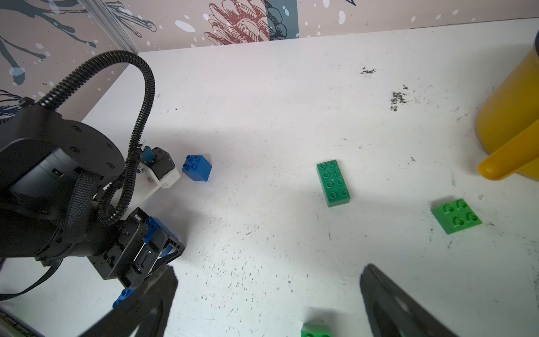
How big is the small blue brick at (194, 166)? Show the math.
Physical size ≈ 4.8 cm
Opposite edges: (184, 163), (210, 172)
Size in the image = √((210 - 184)² + (172 - 163)²) = 28 px
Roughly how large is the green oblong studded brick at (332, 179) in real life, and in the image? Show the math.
Physical size ≈ 6.6 cm
Opposite edges: (327, 161), (339, 204)
Size in the image = √((339 - 327)² + (204 - 161)²) = 45 px
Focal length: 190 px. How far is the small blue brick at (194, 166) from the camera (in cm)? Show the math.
Depth = focal length · physical size / size in the image = 190 · 4.8 / 28 = 32.6 cm
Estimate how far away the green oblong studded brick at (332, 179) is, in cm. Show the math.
Depth = focal length · physical size / size in the image = 190 · 6.6 / 45 = 27.9 cm
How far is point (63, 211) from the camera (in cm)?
15.9
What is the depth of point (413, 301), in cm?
7.0
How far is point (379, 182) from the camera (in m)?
0.291
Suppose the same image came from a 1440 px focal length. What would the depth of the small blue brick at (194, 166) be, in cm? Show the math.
Depth = focal length · physical size / size in the image = 1440 · 4.8 / 28 = 246.9 cm
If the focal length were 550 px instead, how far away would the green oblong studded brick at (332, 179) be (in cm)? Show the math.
Depth = focal length · physical size / size in the image = 550 · 6.6 / 45 = 80.7 cm
